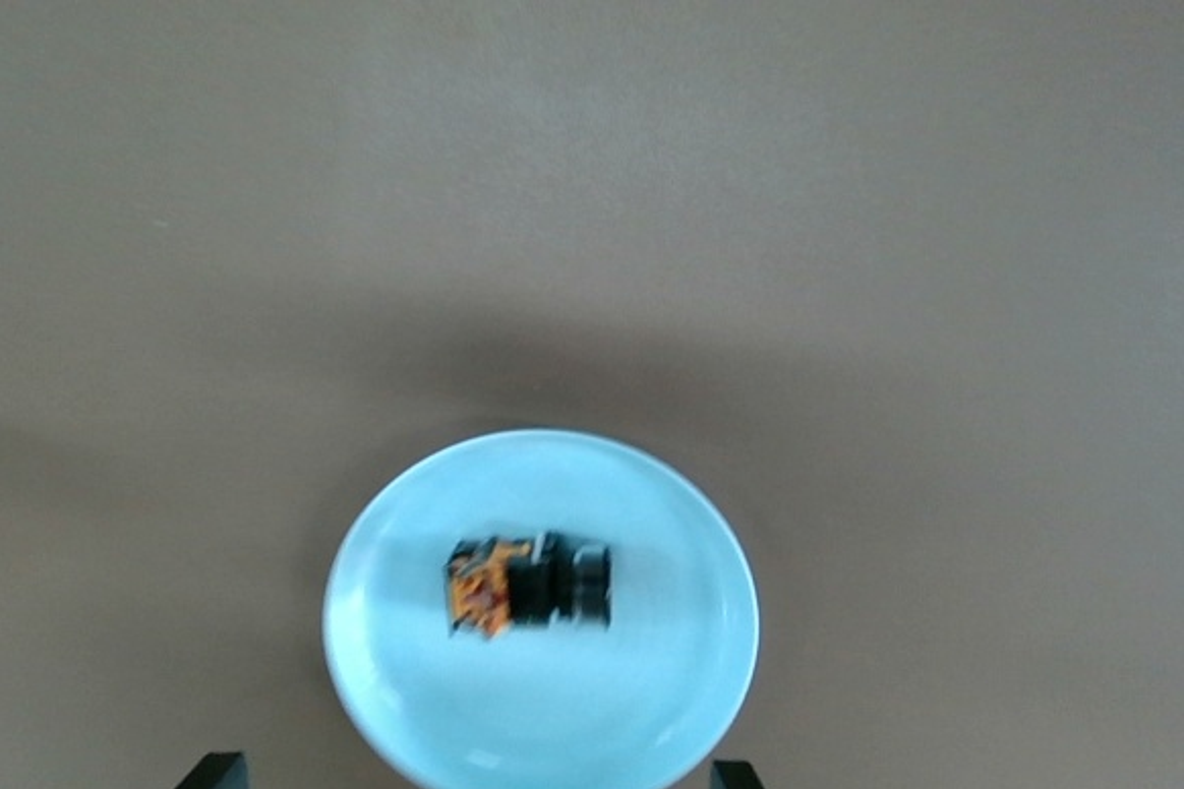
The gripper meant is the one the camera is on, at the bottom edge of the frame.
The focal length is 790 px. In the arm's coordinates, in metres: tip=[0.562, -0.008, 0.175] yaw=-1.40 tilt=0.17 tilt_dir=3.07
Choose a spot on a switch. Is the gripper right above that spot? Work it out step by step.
Switch: at (527, 584)
Where the gripper would land: (525, 516)
Error right in the picture ≈ 0.003 m
Error up in the picture ≈ -0.021 m
Picture right, in the arm's axes = (cos(yaw), sin(yaw)) = (cos(-1.40), sin(-1.40)) = (0.170, -0.985)
Picture up, in the arm's axes = (-sin(yaw), cos(yaw)) = (0.985, 0.170)
Move = error right × picture right + error up × picture up = 0.003 × (0.170, -0.985) + (-0.021) × (0.985, 0.170) = (-0.020, -0.007) m
New position = tip + move = (0.562, -0.008) + (-0.020, -0.007) = (0.542, -0.015) m
Distance to move = √((-0.020)² + (-0.007)²) = 0.021 m
Lined up (within 0.02 m)? 0.021 ≥ 0.02, so no
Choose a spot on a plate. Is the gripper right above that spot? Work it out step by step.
Plate: at (554, 745)
Where the gripper would land: (525, 516)
Error right in the picture ≈ 0.012 m
Error up in the picture ≈ -0.112 m
Picture right, in the arm's axes = (cos(yaw), sin(yaw)) = (cos(-1.40), sin(-1.40)) = (0.170, -0.985)
Picture up, in the arm's axes = (-sin(yaw), cos(yaw)) = (0.985, 0.170)
Move = error right × picture right + error up × picture up = 0.012 × (0.170, -0.985) + (-0.112) × (0.985, 0.170) = (-0.108, -0.031) m
New position = tip + move = (0.562, -0.008) + (-0.108, -0.031) = (0.454, -0.039) m
Distance to move = √((-0.108)² + (-0.031)²) = 0.112 m
Lined up (within 0.02 m)? 0.112 ≥ 0.02, so no
